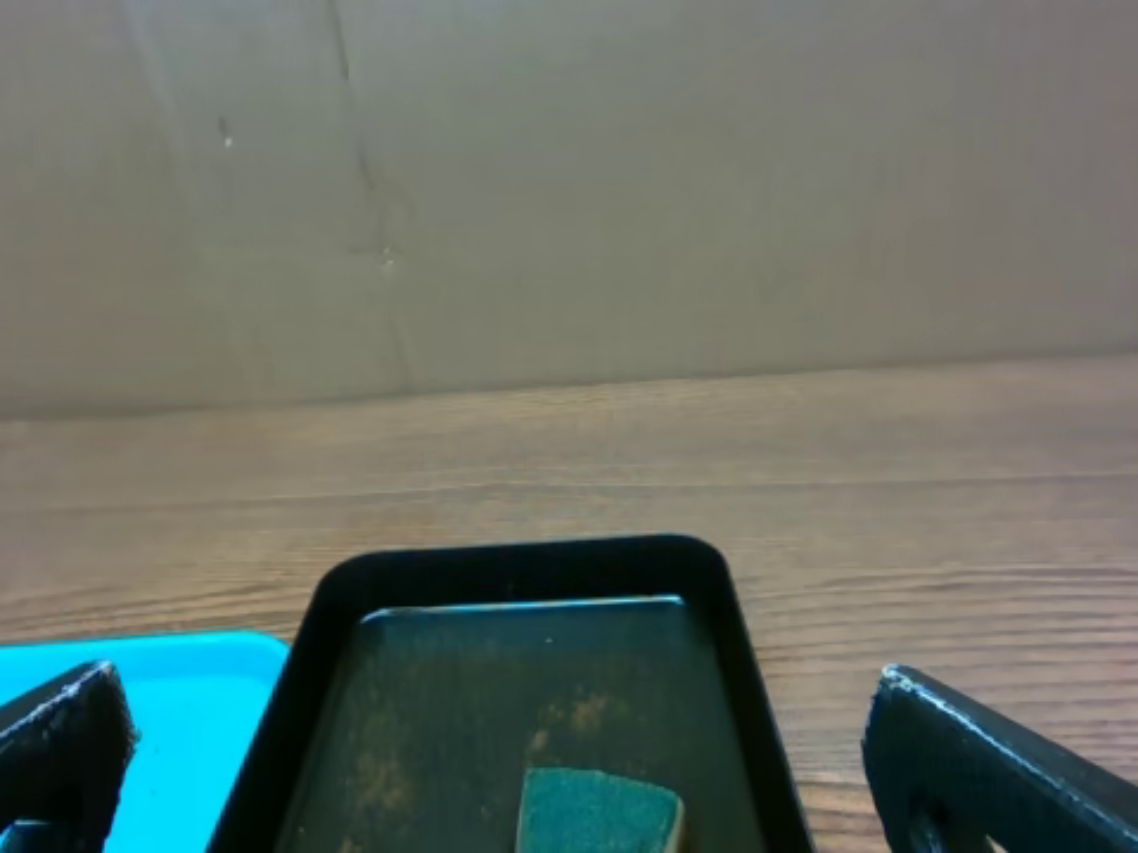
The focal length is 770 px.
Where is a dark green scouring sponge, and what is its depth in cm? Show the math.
Position in the image: (591, 813)
Endpoints: (520, 810), (681, 810)
Span in pixels = 681 - 520 = 161 px
Actual span ≈ 5.2 cm
Distance from the camera = focal length · actual span / span in pixels = 770 · 5.2 / 161 = 24.9 cm
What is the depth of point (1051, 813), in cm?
6.5
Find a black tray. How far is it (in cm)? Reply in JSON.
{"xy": [491, 662], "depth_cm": 35.3}
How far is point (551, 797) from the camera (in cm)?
25.6
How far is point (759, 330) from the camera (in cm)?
59.5
